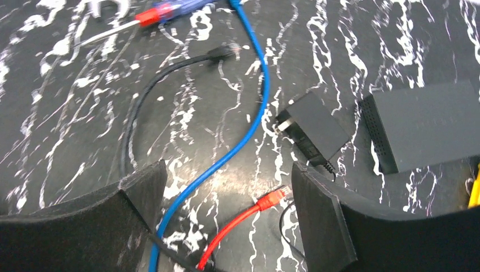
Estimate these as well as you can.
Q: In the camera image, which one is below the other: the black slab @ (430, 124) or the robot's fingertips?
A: The robot's fingertips.
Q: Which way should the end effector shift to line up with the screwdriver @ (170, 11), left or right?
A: Left.
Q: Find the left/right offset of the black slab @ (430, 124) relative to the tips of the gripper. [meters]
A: Right by 0.246 meters.
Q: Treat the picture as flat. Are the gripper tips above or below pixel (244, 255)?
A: Above.
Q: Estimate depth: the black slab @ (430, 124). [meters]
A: 0.303 meters.
